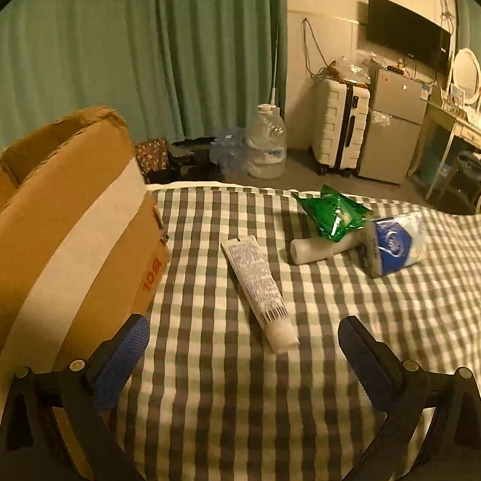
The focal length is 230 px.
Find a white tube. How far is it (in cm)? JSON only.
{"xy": [242, 252], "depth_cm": 21.9}
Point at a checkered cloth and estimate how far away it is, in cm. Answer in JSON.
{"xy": [211, 406], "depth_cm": 14.1}
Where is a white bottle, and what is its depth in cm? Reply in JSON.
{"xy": [265, 134], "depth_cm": 114.0}
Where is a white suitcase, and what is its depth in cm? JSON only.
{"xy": [342, 104], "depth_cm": 101.6}
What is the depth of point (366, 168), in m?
1.310
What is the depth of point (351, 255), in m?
0.219
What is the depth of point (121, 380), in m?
0.071
